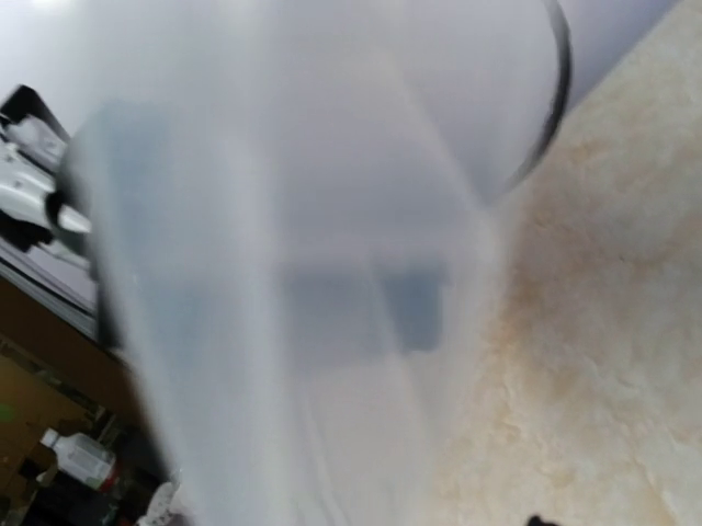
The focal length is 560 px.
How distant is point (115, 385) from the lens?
1.54 meters

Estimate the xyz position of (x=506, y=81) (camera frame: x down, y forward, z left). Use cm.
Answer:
(-20.7, 60.6, -18.2)

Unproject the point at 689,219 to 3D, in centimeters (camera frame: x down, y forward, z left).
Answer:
(-3.1, 35.6, -24.2)

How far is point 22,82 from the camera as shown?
1.962 feet

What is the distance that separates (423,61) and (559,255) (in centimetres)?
26.7

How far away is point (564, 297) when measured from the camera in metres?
0.42

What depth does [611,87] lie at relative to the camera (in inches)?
21.78

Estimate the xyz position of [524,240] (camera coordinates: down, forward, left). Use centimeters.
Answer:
(-2.2, 51.8, -17.1)

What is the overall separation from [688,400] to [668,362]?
1.25 inches

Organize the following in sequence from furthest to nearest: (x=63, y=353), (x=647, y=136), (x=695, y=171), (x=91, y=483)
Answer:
(x=63, y=353) → (x=91, y=483) → (x=647, y=136) → (x=695, y=171)

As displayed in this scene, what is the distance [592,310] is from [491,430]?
0.12 meters

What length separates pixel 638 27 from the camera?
1.940 feet

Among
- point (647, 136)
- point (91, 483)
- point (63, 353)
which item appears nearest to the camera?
point (647, 136)

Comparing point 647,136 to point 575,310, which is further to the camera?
point 647,136

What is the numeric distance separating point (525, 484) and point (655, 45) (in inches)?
18.49

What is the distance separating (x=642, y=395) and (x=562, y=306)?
121mm

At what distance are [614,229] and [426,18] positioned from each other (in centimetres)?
31.4

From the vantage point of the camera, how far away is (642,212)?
1.320ft

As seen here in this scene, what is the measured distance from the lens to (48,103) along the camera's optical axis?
605 millimetres

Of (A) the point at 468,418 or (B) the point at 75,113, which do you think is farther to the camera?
(B) the point at 75,113

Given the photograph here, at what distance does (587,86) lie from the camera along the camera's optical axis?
2.042 feet

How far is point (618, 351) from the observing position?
34.3 centimetres
